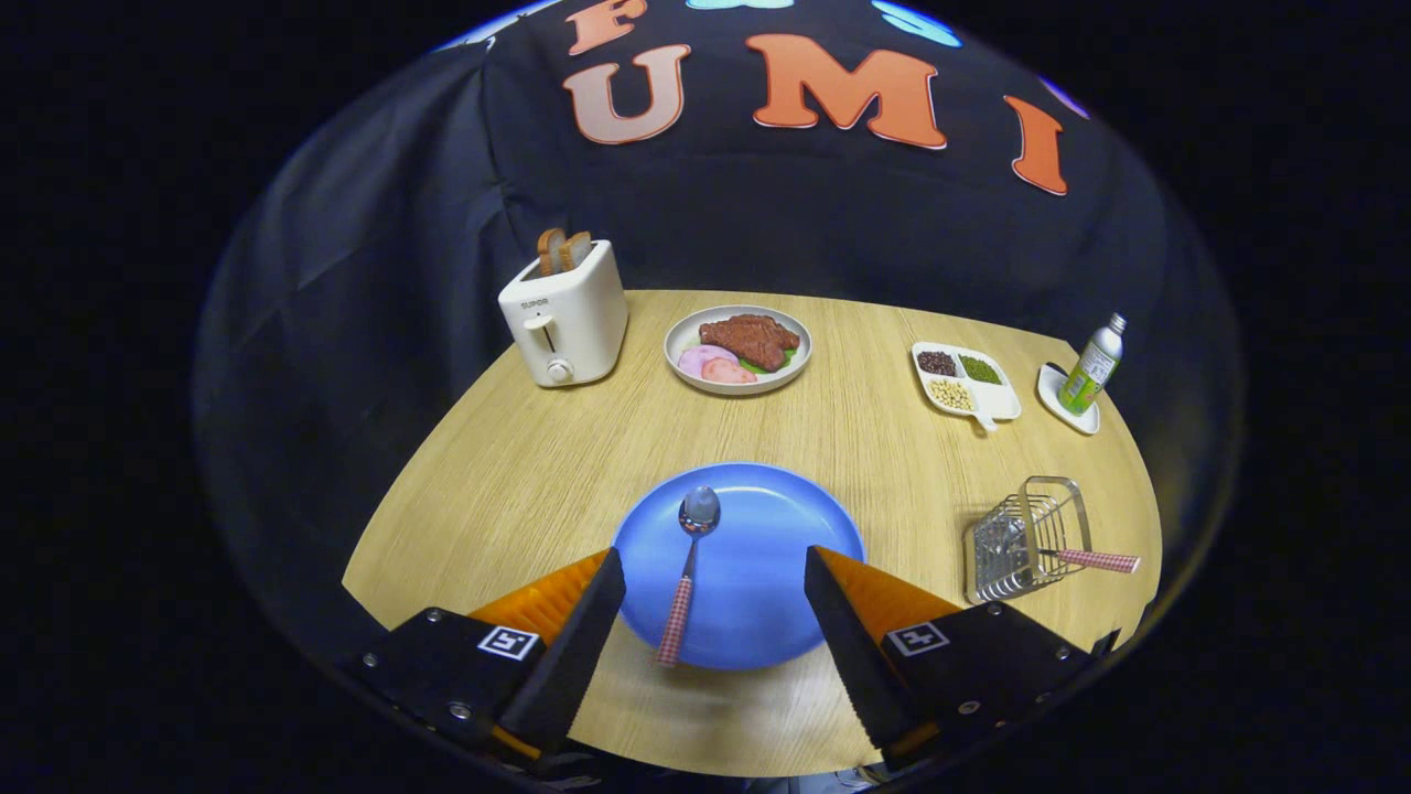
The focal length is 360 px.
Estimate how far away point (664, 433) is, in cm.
39.1
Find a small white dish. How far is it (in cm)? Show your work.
Location: (684, 338)
Edge pixels: (664, 350), (810, 350)
Apparent size = 810 − 664 = 146 px
True size ≈ 19.9 cm
Distance = focal length × true size / apparent size = 360 × 19.9 / 146 = 49.1 cm
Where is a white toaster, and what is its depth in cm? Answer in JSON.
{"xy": [566, 307], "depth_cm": 36.7}
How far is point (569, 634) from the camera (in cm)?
7.7
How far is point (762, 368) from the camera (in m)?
0.45
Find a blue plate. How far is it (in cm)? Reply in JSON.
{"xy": [752, 624], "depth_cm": 22.7}
